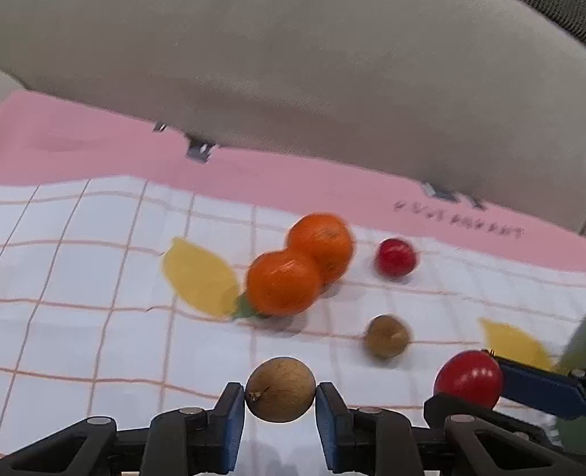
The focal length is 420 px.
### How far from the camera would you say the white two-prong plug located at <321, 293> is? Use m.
There isn't a white two-prong plug in this view.

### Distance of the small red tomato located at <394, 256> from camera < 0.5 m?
yes

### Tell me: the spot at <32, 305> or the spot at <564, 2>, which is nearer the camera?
Pretty sure it's the spot at <32, 305>.

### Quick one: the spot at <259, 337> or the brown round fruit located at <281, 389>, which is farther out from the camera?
the spot at <259, 337>

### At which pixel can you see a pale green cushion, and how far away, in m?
I can't spot any pale green cushion.

